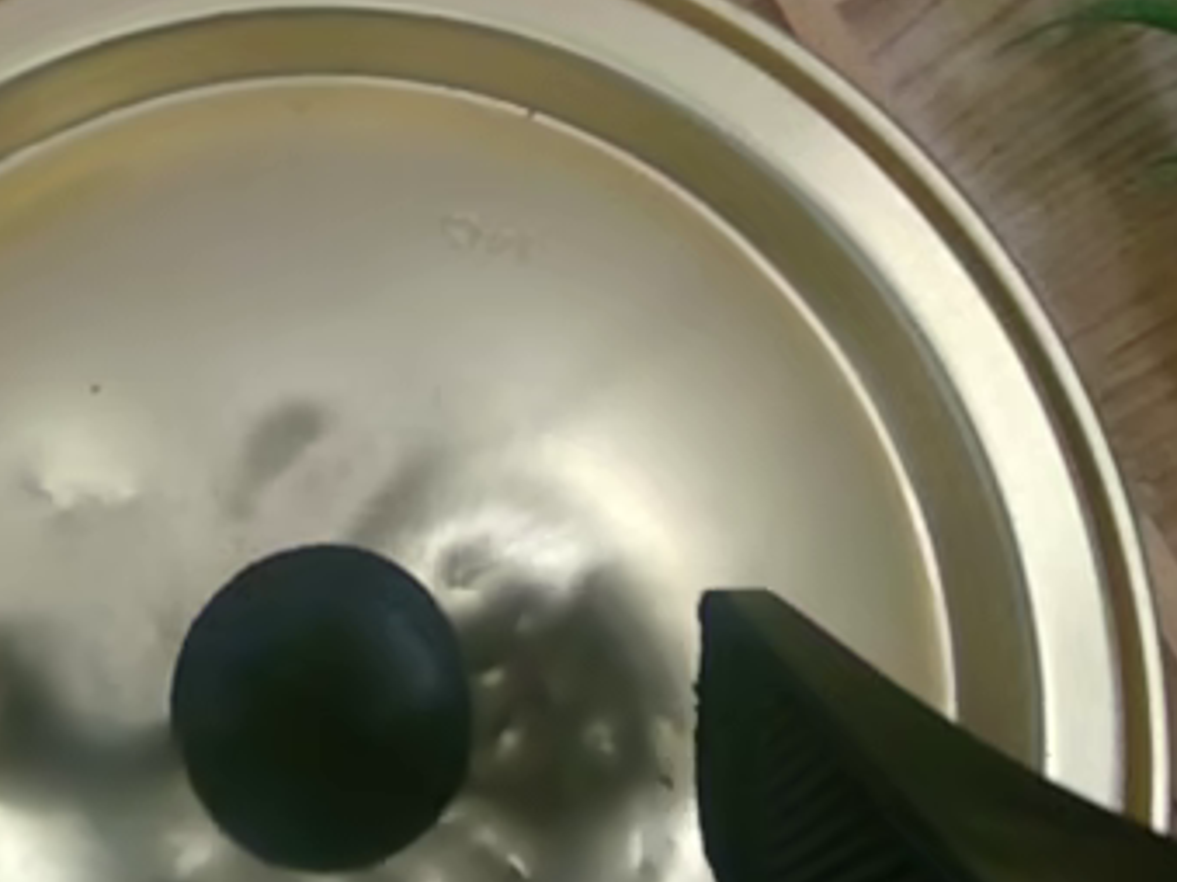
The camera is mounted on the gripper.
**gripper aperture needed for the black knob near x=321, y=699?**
~2.8 cm

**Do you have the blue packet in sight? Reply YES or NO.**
NO

